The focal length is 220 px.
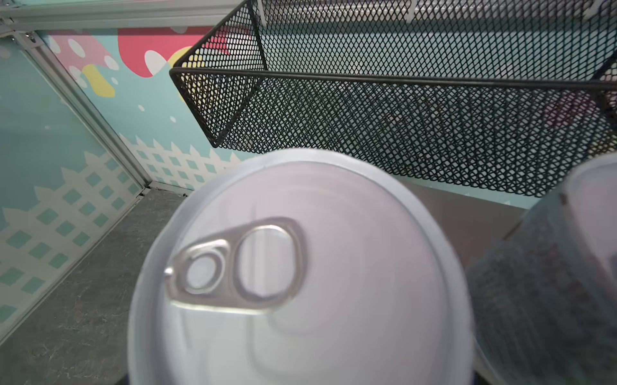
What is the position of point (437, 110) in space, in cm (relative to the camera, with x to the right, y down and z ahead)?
(7.9, -4.1, 12.7)

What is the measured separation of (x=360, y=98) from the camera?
0.138m

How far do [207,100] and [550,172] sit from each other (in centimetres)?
25.4

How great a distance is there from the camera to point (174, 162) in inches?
24.26

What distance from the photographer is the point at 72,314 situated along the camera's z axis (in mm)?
449

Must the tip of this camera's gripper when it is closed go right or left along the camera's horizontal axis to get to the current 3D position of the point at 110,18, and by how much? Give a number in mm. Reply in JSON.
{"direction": "left", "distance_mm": 304}

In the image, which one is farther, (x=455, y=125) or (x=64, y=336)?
(x=64, y=336)

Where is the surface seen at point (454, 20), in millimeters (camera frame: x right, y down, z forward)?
(149, -150, 211)

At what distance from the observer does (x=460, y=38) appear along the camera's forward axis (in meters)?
0.226

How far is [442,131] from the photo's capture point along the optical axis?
0.448 feet

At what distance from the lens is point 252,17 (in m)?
0.258

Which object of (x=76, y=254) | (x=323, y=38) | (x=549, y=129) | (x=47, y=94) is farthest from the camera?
(x=76, y=254)

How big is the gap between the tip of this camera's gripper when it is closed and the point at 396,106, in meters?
0.118

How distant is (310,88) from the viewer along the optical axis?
0.480ft

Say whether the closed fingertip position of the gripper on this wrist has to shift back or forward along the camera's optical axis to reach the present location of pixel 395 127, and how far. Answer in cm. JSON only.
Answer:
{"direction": "forward", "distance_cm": 5.0}

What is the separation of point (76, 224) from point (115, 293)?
25.5cm

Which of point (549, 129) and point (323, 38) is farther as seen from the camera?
point (323, 38)

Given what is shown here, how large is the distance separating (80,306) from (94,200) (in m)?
0.275

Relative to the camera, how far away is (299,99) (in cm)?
15.6

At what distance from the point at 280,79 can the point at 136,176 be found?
2.461 feet

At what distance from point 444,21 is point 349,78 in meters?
0.169

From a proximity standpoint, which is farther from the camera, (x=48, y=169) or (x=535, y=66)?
(x=48, y=169)

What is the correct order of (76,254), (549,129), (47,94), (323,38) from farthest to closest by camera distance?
(76,254), (47,94), (323,38), (549,129)

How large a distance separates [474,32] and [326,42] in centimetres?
15.6

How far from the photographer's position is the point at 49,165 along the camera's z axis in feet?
1.670

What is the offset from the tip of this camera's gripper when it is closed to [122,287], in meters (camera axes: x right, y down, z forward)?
(-0.399, 0.165, 0.383)

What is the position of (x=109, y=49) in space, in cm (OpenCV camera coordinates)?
(-37.7, -24.4, 41.8)
